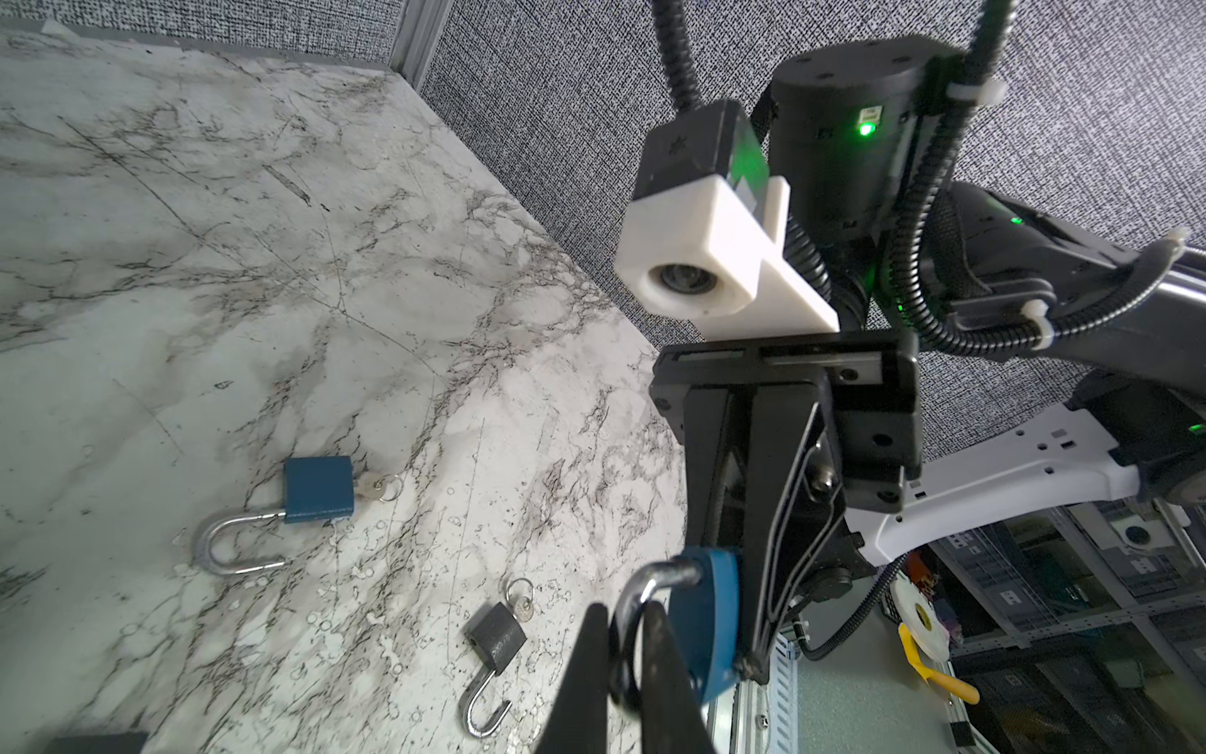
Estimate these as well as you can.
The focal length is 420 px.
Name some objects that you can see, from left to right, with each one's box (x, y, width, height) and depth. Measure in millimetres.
1. black padlock: [461, 602, 65, 136], 283 mm
2. white tape roll: [891, 574, 59, 88], 705 mm

